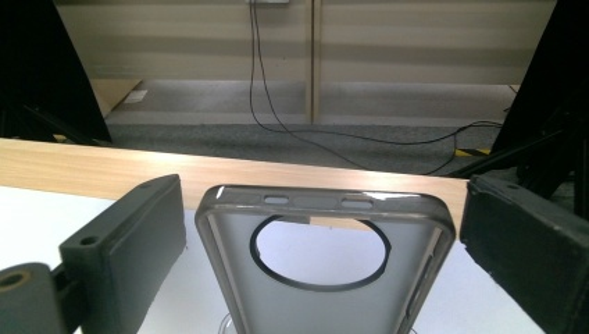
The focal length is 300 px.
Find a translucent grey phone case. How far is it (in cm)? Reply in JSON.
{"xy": [278, 304], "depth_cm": 12.8}
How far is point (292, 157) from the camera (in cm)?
142.6
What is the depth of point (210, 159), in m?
0.391
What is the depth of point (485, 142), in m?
1.437
